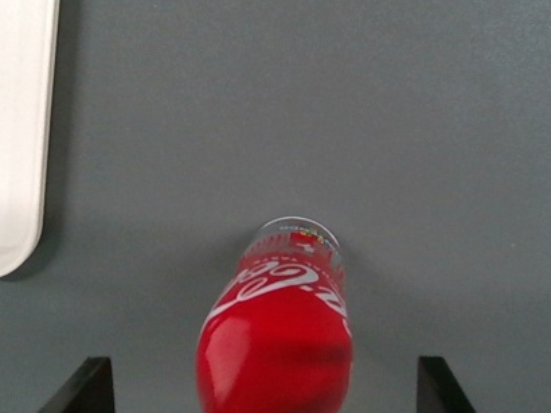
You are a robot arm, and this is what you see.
Operator: Estimate the left/right move needed to align the gripper with the bottle seen at (x=274, y=370). Use cm.
Robot: 0.5 cm to the right
Operator: Please tell me the depth of the bottle seen at (x=274, y=370) as seen from the camera.
A: 8.9 cm
B: 14.1 cm
Robot: B
